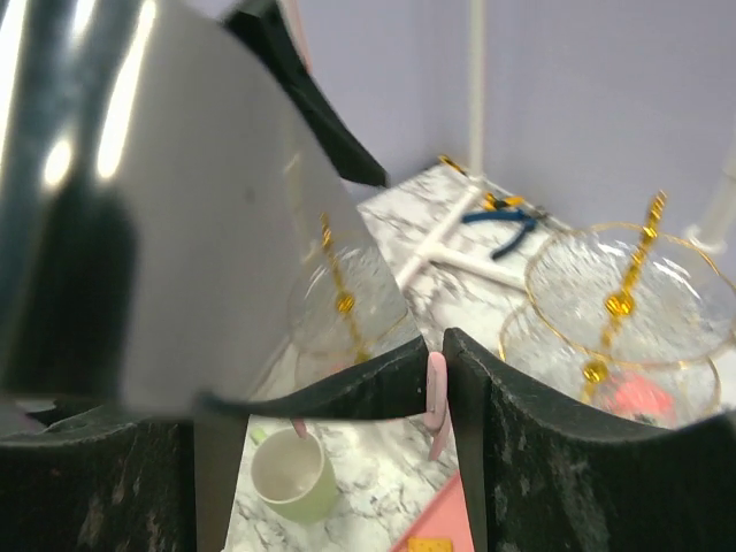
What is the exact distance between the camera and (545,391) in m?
0.09

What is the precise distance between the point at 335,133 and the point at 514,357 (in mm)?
464

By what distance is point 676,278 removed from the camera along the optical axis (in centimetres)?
37.9

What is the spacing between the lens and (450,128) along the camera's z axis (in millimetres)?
964

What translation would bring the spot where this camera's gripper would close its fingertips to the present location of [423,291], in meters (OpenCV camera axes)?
(0.091, 0.000, 0.592)

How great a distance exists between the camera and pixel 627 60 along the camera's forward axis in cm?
56.4

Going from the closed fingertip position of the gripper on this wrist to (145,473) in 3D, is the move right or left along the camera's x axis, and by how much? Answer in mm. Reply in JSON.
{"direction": "left", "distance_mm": 29}

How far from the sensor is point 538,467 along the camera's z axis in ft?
0.20

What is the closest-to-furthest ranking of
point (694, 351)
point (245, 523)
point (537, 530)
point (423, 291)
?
point (537, 530) < point (694, 351) < point (245, 523) < point (423, 291)

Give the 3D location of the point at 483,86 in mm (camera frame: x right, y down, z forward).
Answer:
(183, -314, 731)

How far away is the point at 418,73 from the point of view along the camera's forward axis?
2.922ft

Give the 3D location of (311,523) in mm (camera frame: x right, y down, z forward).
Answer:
(-70, 283, 519)

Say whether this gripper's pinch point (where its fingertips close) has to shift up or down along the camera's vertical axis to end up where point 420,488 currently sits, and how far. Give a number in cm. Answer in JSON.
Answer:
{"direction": "down", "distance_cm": 22.6}

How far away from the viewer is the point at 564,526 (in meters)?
0.06

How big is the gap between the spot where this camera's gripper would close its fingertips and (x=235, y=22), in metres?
0.18

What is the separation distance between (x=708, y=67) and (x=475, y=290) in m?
0.40

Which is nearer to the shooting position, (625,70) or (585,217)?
(625,70)

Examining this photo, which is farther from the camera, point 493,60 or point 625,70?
point 493,60

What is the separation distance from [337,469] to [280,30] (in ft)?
1.60

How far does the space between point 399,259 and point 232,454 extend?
2.313 feet

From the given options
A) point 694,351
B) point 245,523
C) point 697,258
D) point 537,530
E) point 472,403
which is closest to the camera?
point 537,530

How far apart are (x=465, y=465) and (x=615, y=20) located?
0.64 metres

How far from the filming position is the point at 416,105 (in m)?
0.93

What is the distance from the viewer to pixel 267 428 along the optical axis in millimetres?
612

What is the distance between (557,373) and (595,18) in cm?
46.3

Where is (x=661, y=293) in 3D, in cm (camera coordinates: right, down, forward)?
(24.6, 1.2, 37.8)

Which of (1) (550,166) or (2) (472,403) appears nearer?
(2) (472,403)
